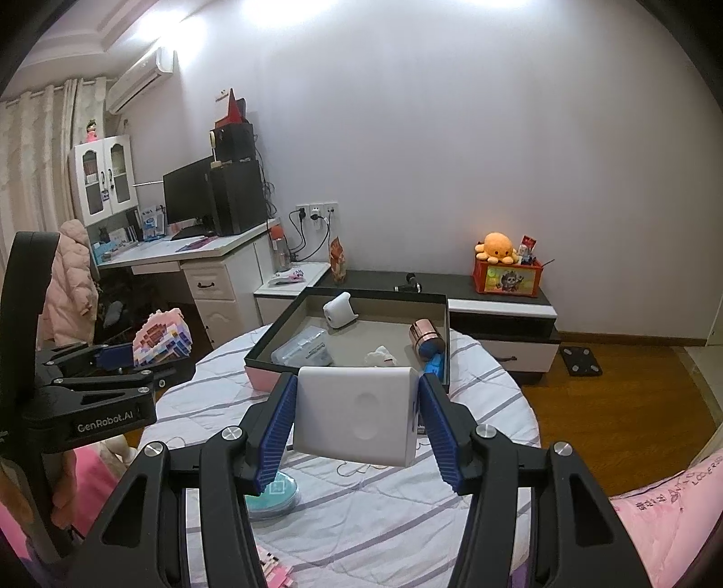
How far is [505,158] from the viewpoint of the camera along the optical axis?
3.530ft

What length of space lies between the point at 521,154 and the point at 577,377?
3.982ft

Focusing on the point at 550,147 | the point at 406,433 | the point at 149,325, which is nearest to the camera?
the point at 406,433

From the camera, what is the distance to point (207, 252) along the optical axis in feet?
3.641

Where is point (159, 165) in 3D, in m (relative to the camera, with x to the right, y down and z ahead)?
(-1.516, -1.113, 1.532)

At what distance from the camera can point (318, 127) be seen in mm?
1219

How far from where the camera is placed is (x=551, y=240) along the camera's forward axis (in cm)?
119.6

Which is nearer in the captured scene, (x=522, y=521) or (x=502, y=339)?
(x=522, y=521)

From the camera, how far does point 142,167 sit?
5.152 feet

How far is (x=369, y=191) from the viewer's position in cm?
134.0

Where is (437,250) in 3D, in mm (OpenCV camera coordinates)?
(428, -311, 1407)

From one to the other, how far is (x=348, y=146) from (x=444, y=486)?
143.0 cm

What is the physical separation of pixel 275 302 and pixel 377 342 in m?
0.982

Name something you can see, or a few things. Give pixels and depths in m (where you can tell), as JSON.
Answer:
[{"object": "clear packet", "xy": [305, 348]}, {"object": "white charger", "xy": [355, 419], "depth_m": 0.095}]

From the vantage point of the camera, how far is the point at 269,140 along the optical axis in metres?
1.302

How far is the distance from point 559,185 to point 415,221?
831 mm

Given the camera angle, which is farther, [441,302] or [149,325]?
[441,302]

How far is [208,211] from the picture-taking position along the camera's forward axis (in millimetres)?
1422
